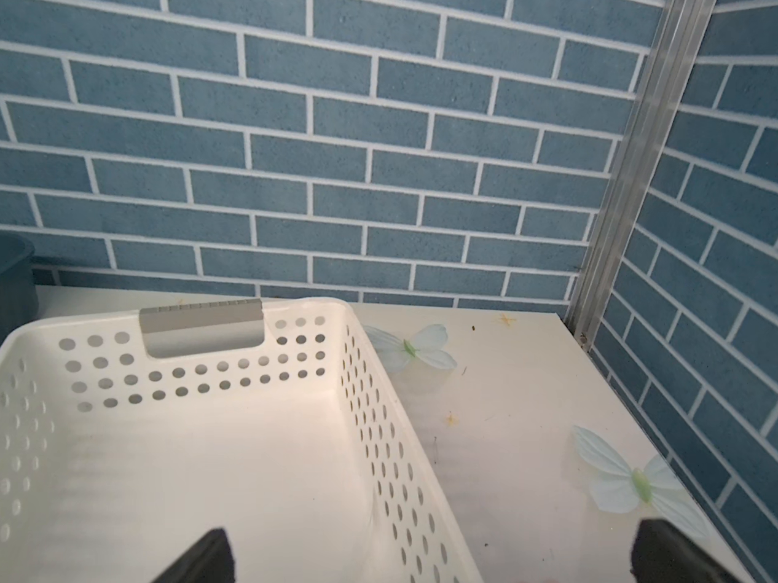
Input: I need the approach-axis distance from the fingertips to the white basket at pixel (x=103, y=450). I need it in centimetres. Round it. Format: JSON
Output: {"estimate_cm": 16}
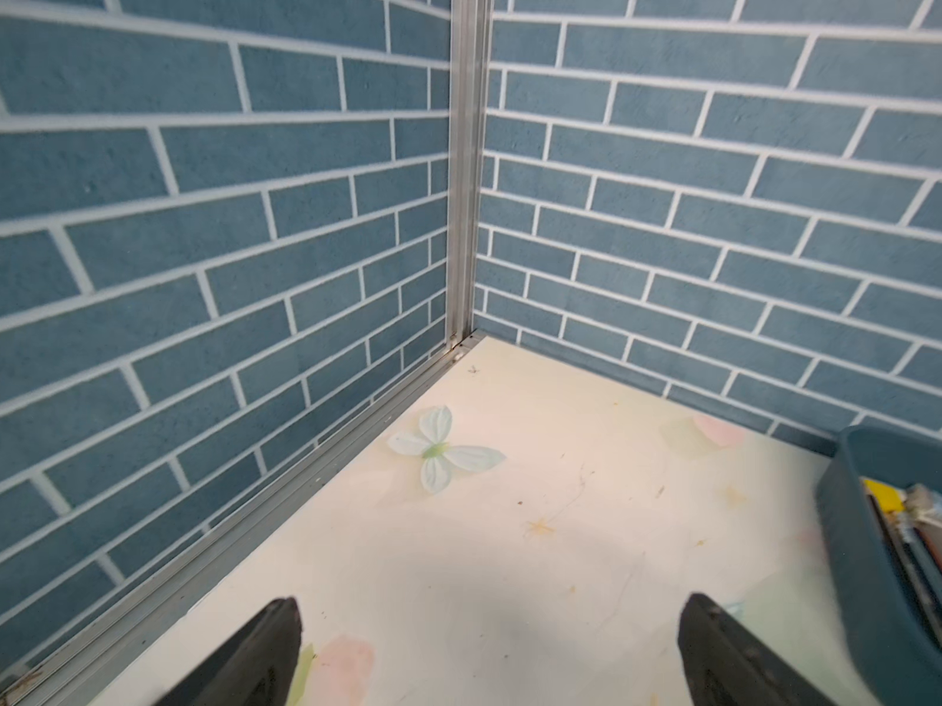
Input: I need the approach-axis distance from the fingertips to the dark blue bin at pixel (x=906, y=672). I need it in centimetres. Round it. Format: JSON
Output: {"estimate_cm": 7}
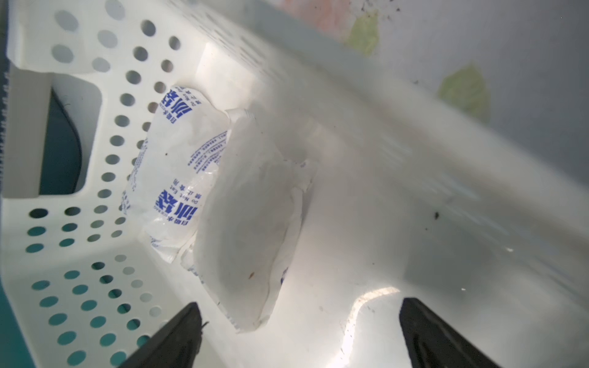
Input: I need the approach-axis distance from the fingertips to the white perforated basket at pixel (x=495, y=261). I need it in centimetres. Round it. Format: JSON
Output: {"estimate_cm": 1}
